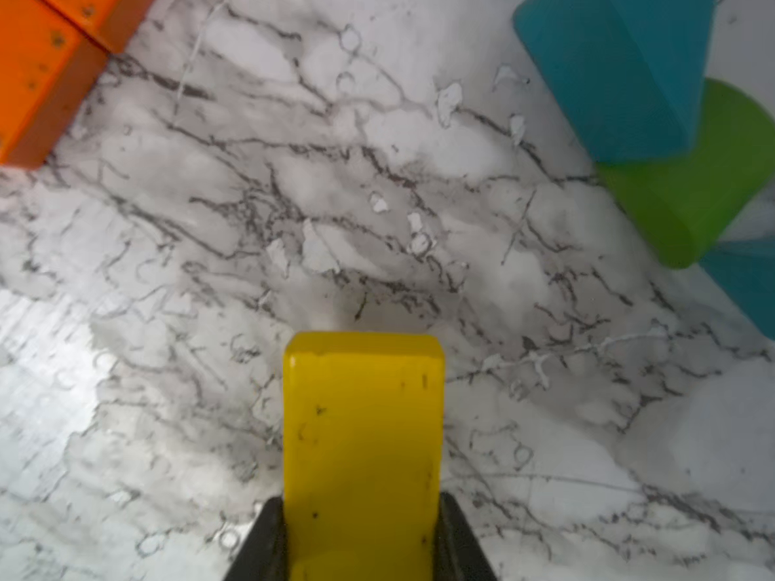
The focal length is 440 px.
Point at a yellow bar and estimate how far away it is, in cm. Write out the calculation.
Location: (363, 384)
Endpoints: (284, 506), (437, 506)
Apparent size = 437 − 284 = 153 px
Actual size ≈ 2.7 cm
Depth = focal length × actual size / apparent size = 440 × 2.7 / 153 = 7.8 cm
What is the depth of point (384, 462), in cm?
7.7
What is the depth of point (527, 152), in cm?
10.9
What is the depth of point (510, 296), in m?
0.114
